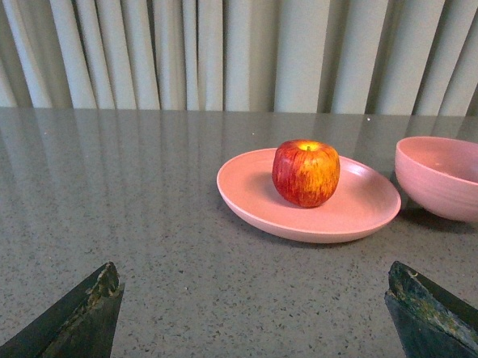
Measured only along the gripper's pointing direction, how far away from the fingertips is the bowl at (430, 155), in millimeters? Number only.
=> 284
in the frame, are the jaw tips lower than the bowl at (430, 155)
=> yes
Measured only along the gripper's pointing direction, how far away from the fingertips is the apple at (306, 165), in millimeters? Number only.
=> 212
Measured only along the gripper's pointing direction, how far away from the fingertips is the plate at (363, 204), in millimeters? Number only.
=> 224
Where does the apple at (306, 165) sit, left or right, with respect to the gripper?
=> right
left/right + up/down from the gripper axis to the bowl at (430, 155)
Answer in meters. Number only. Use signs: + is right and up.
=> +0.248, -0.080
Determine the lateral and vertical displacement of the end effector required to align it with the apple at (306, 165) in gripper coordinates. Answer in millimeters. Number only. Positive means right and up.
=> +76, -60
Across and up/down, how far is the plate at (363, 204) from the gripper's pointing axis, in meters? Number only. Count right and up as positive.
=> +0.149, -0.112
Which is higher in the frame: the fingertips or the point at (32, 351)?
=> the fingertips
